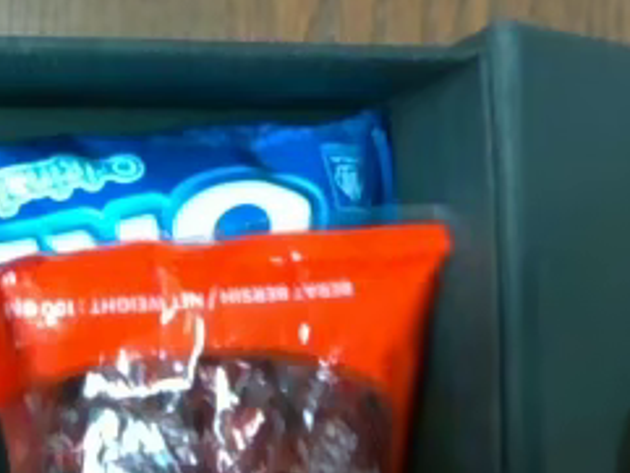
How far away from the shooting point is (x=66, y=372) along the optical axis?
0.15m

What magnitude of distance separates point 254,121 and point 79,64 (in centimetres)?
5.8

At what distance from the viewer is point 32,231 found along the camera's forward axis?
0.16 meters

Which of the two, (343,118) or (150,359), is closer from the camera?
(150,359)

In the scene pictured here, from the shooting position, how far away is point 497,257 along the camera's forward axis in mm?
150

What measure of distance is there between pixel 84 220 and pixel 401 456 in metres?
0.08

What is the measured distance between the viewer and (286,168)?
18.2 centimetres

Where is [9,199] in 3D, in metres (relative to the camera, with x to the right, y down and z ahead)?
(-0.060, -0.007, 0.164)

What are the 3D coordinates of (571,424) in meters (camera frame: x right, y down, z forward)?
(0.047, 0.034, 0.158)

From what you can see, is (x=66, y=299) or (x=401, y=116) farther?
(x=401, y=116)

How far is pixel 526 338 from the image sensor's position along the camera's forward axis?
0.497 ft

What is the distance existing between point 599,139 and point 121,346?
0.324 feet

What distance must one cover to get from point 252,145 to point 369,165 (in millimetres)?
27

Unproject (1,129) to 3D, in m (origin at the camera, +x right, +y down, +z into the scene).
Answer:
(-0.070, -0.024, 0.188)

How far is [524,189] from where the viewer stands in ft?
0.49

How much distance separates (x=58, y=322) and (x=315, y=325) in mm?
47

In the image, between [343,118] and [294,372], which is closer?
[294,372]

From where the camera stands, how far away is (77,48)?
0.13 metres

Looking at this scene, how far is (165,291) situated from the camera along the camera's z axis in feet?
0.52

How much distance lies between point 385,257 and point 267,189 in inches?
1.16

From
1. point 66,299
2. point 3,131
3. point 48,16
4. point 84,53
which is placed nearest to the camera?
point 84,53

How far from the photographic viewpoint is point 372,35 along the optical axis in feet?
0.74

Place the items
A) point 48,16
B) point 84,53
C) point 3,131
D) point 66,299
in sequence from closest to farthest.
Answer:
point 84,53
point 66,299
point 3,131
point 48,16
